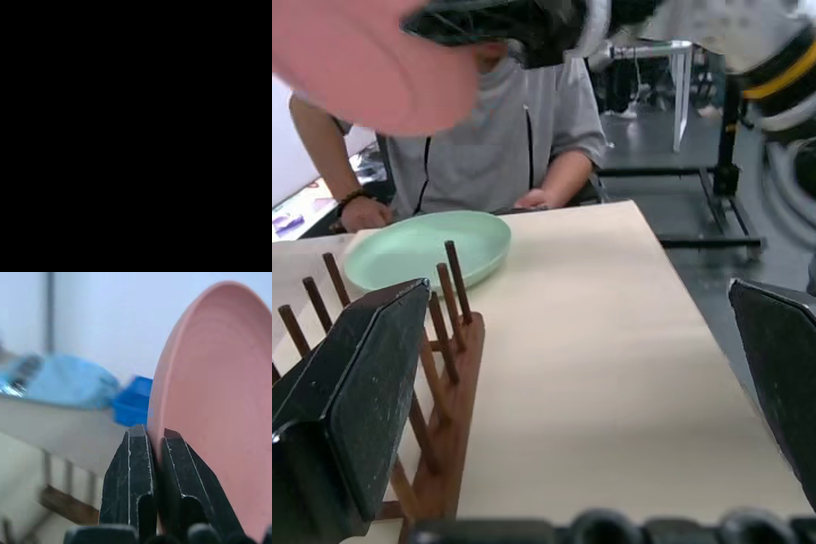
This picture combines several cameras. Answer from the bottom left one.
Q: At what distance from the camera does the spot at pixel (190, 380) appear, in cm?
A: 12.5 cm
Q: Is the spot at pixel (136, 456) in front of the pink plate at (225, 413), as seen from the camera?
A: Yes
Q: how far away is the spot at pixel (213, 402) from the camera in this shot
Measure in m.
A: 0.142 m
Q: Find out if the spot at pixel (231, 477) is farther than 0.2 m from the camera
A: No
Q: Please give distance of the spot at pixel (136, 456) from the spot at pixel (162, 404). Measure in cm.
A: 2.1 cm
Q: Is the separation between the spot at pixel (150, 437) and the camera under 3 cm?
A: No
